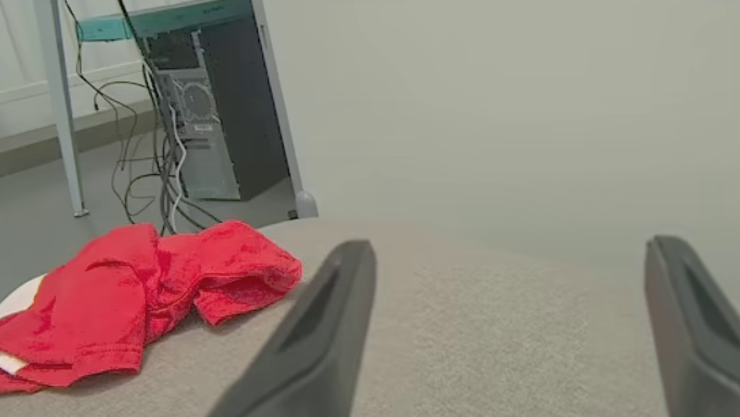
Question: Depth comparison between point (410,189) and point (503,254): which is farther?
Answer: Point (410,189)

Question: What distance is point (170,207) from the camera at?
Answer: Approx. 1.913 m

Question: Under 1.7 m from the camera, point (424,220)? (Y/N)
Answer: Y

